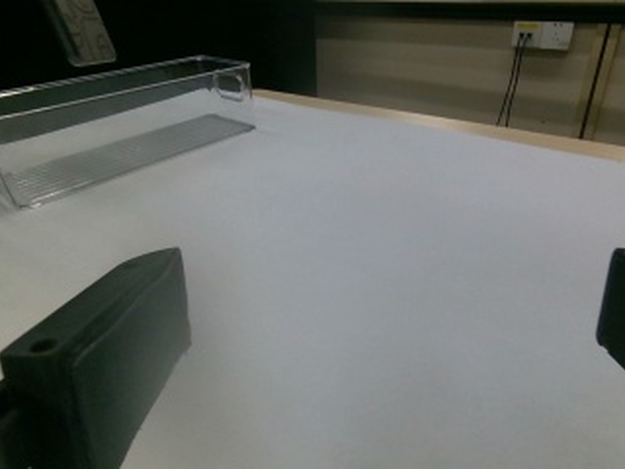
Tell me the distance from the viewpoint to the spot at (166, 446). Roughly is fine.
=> Roughly 17 cm from the viewpoint.
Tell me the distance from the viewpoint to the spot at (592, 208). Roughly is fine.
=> Roughly 30 cm from the viewpoint.
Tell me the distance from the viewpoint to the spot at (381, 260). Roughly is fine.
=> Roughly 27 cm from the viewpoint.
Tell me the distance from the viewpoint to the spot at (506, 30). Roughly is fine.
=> Roughly 132 cm from the viewpoint.
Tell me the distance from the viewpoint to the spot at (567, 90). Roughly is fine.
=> Roughly 130 cm from the viewpoint.
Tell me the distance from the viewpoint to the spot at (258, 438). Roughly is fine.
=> Roughly 17 cm from the viewpoint.
